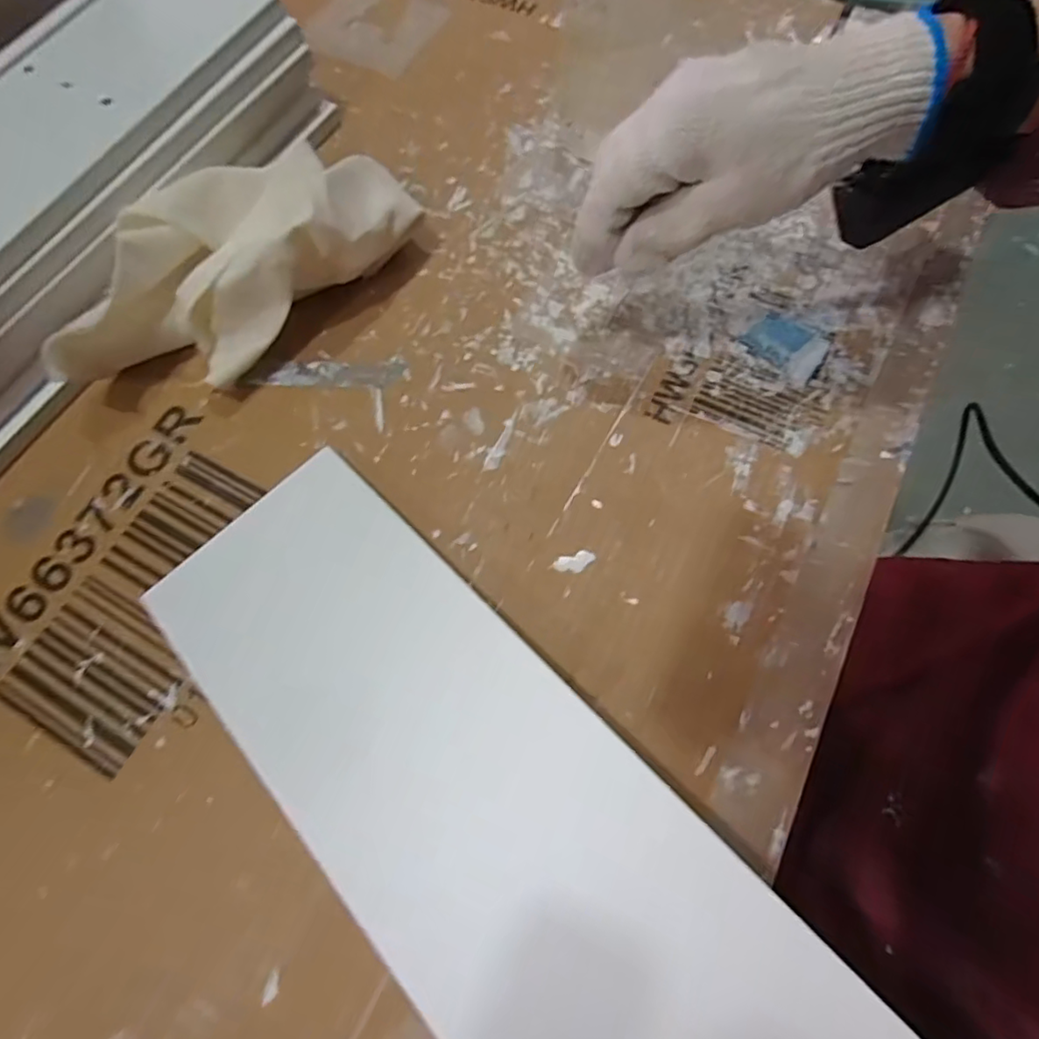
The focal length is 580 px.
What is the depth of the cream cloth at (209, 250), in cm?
33.4
